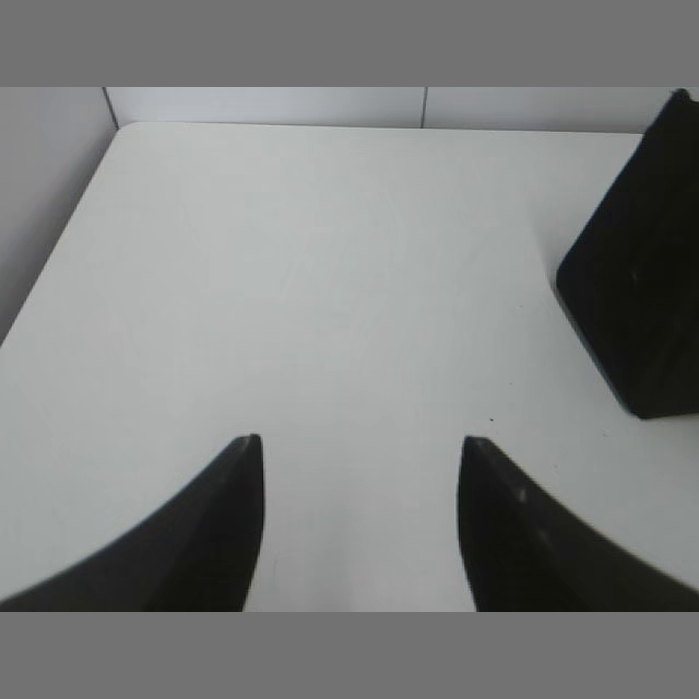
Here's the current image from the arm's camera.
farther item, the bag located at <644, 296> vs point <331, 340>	Point <331, 340>.
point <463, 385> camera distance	42.1 cm.
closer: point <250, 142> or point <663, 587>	Point <663, 587>.
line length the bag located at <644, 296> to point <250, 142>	46.3 cm.
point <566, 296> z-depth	47.3 cm.
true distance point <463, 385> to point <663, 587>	35.7 cm.
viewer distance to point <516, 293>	49.0 cm.
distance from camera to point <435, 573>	32.8 cm.
